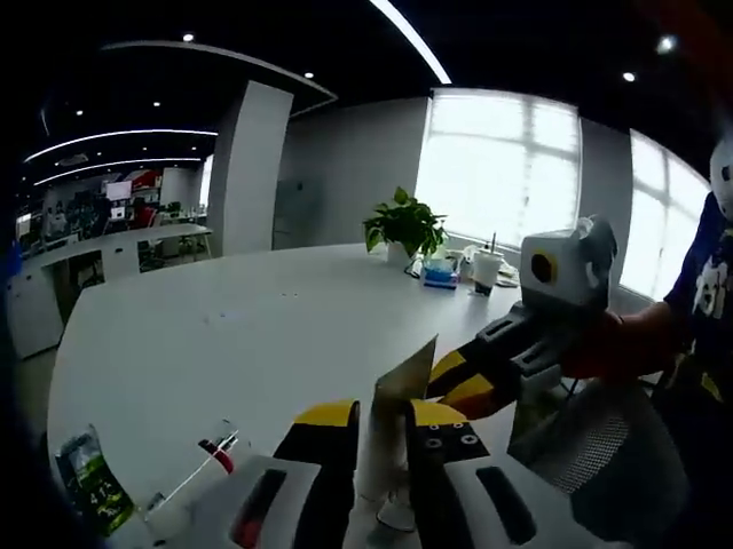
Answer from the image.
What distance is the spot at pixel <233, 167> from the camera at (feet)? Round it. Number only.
7
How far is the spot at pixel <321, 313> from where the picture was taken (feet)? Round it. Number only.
2
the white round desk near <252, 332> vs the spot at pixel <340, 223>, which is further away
spot at pixel <340, 223>
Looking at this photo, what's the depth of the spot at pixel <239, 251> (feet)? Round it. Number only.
8
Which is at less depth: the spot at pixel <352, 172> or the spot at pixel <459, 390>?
spot at pixel <459, 390>
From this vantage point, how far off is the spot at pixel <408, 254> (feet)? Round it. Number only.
4
